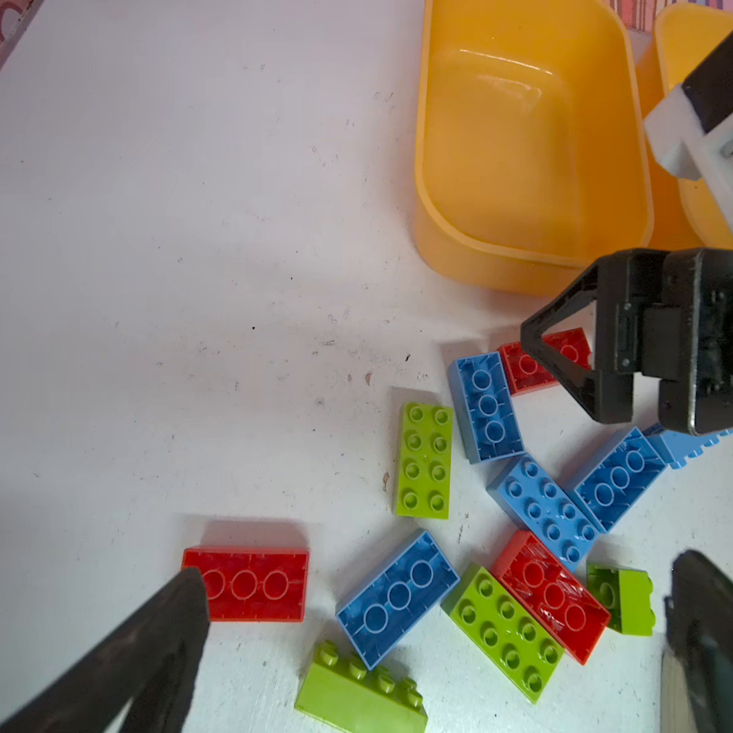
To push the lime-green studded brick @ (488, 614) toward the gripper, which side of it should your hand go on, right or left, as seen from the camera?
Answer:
right
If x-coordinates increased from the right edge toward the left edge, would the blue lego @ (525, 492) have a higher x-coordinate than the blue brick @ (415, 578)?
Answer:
no
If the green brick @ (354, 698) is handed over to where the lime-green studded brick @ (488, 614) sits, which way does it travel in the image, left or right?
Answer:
right
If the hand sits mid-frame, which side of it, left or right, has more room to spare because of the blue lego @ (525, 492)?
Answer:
left
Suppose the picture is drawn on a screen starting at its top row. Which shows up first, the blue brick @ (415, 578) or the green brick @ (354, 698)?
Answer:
the blue brick
